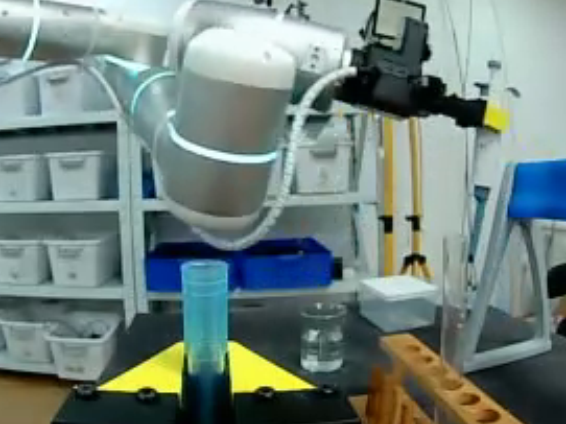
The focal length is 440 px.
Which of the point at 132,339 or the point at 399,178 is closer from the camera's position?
the point at 132,339

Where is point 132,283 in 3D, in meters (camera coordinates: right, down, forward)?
(-0.687, 0.336, 1.940)

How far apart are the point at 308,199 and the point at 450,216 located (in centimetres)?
121.9

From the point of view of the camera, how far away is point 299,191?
6.635ft

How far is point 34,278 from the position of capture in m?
1.892

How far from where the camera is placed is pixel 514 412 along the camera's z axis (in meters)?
0.402

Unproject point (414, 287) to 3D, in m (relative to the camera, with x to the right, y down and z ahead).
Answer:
(0.234, 0.132, 0.747)

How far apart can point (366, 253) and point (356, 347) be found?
1.897 m

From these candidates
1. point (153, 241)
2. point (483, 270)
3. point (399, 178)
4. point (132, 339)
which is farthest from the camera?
point (399, 178)

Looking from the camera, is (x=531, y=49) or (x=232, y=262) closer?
(x=232, y=262)

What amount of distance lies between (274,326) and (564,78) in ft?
10.954

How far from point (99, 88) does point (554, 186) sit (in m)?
2.105

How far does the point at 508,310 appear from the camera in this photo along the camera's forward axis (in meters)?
2.798

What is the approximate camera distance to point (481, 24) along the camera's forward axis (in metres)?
2.746

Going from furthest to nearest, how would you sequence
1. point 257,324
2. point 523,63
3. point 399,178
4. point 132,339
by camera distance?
1. point 523,63
2. point 399,178
3. point 257,324
4. point 132,339

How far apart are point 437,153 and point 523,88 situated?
3.133 feet

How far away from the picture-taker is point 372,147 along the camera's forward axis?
2478 mm

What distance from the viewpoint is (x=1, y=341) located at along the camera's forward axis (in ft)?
6.461

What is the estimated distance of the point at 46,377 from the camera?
1984 millimetres

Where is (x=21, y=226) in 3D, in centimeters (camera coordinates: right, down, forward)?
(-154.7, 10.5, 230.4)

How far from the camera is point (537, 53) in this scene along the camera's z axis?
2.830m

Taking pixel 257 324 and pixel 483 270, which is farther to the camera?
pixel 257 324

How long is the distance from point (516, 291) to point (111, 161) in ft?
8.727
